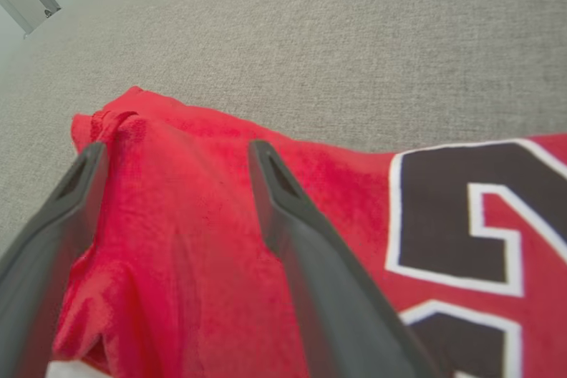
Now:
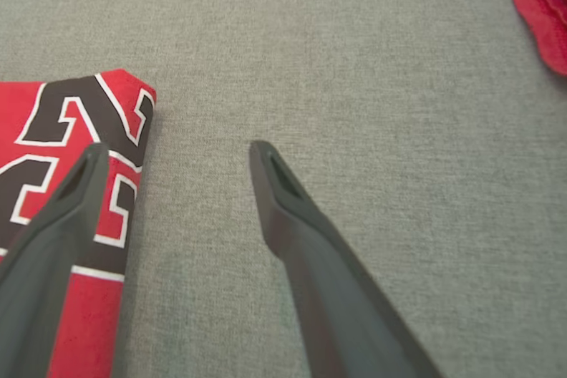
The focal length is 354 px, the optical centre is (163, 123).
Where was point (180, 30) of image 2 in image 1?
[542, 53]
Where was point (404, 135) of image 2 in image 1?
out of view
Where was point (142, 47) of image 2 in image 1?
[475, 80]
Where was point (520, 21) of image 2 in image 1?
out of view
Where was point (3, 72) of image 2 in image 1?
[248, 111]
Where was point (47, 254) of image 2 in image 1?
on the gripper
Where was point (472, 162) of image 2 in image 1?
out of view
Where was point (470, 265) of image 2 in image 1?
out of view
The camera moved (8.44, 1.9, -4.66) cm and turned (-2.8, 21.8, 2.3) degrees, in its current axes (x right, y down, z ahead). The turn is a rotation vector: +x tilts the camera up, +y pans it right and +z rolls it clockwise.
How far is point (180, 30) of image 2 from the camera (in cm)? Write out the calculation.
Same point in image 1: (542, 53)
Lens distortion: too large to triangulate
Depth ≈ 23.7 cm
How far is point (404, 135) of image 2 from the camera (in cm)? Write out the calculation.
Same point in image 1: out of view, so can't triangulate
Depth ≈ 16.4 cm
